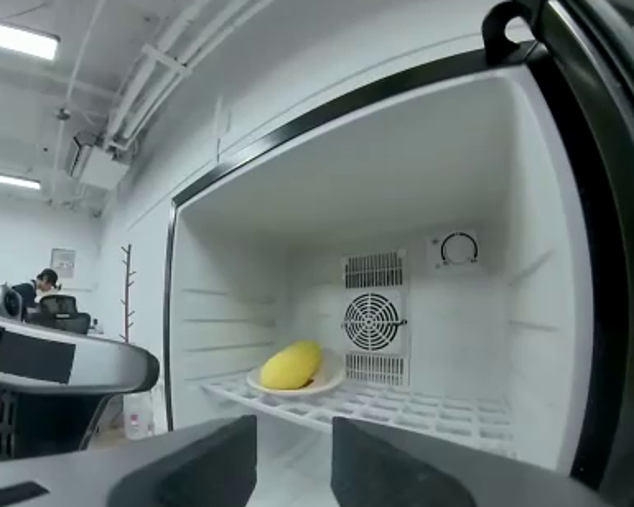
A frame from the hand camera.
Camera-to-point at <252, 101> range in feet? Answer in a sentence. From the viewpoint of this photo, the point at <252, 101> is 5 ft away.
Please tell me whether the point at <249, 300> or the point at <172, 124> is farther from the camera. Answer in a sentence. Between the point at <249, 300> and the point at <172, 124>, the object deeper in the scene is the point at <172, 124>.
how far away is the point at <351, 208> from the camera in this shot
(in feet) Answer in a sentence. The distance between the camera and the point at <351, 208> comes out to 1 ft.
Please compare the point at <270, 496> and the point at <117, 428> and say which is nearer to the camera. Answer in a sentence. Measured from the camera, the closer of the point at <270, 496> and the point at <117, 428> is the point at <270, 496>.
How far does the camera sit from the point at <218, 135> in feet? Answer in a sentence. The point at <218, 135> is at a depth of 5 ft.
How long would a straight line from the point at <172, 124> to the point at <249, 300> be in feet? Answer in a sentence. The direct distance between the point at <172, 124> and the point at <249, 300> works out to 9 ft.
